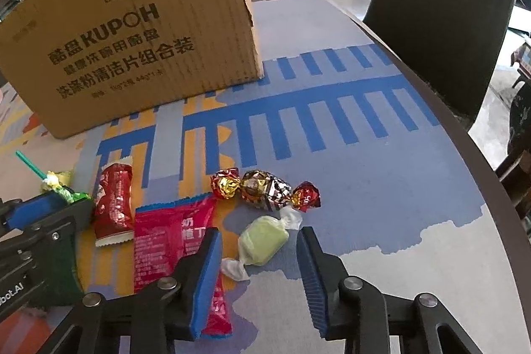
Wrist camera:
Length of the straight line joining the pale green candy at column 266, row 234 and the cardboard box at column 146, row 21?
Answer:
Somewhere around 16cm.
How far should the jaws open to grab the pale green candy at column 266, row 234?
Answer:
Roughly 2cm.
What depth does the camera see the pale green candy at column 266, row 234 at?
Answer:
Roughly 13cm.
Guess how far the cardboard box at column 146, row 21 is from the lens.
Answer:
It's roughly 15cm from the lens.
